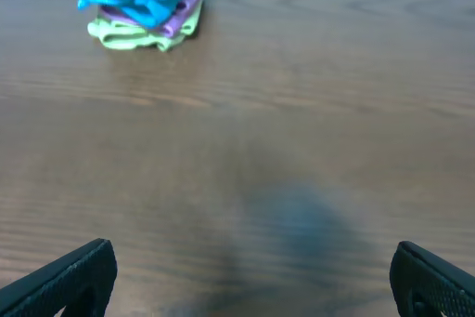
How much should the hand move in the plane at right angles to the fingers to point right at the lime-green cloth at (137,36)? A rough figure will do.
14 centimeters left, 3 centimeters up.
From the wrist camera view, how far is the folded purple cloth at (184,5) from the fingertips? A rough figure will do.
Approx. 36 centimeters.
how far till the fingertips are even with the lime-green cloth at (137,36)
A rough figure will do.
Approx. 32 centimeters.
